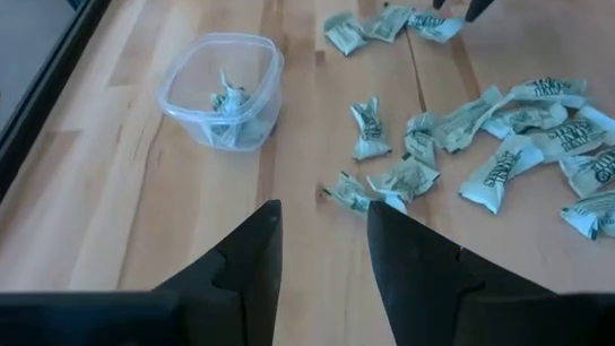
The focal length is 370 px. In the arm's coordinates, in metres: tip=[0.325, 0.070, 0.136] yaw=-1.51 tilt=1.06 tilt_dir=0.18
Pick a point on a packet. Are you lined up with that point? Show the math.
Packet: at (517, 156)
Where the gripper would land if lowered straight down: (356, 331)
Offset right in the picture ≈ 0.116 m
Offset up in the picture ≈ 0.096 m
Picture right, in the arm's axes = (cos(yaw), sin(yaw)) = (cos(-1.51), sin(-1.51)) = (0.061, -0.998)
Picture up, in the arm's axes = (-sin(yaw), cos(yaw)) = (0.998, 0.061)
Move = offset right · picture right + offset up · picture up = 0.116 · (0.061, -0.998) + 0.096 · (0.998, 0.061) = (0.103, -0.110) m
Target = tip + move = (0.325, 0.070) + (0.103, -0.110) = (0.428, -0.040) m
Length of the move = √(0.103² + (-0.110)²) = 0.151 m
Lined up (within 0.02 m)? 0.151 ≥ 0.02, so no
